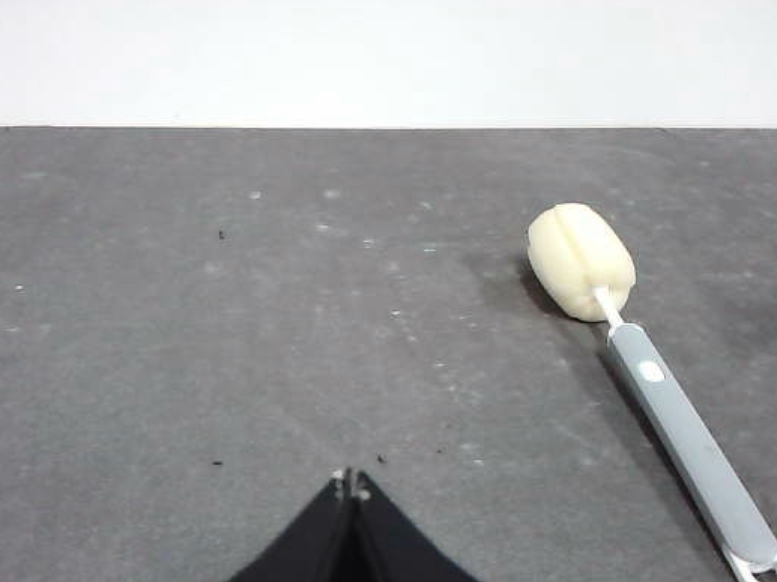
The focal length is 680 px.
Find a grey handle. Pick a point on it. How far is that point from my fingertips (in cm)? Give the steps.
Where the fingertips would meet: at (350, 495), depth ≈ 13.3 cm
Grey handle: at (722, 498), depth ≈ 27.9 cm
Ahead = object depth - fingertip depth = 27.9 - 13.3 = 14.6 cm
Right of the fingertips ≈ 15.1 cm
Down from the fingertips ≈ 3.0 cm
Distance = √(ahead² + right² + down²) = √(14.6² + 15.1² + 3.0²) = 21.2 cm
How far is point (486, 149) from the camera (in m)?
0.713
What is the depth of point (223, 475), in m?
0.298
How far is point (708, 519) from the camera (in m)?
0.280
